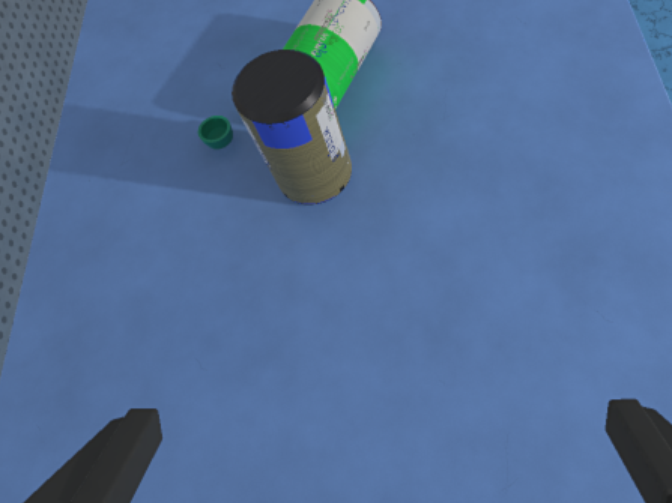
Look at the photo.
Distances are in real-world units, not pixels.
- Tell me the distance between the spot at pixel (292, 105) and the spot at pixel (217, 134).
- 18cm
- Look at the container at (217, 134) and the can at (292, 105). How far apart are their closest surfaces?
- 6cm
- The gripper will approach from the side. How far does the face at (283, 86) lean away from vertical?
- 90°
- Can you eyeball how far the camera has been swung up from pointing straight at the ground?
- 27°
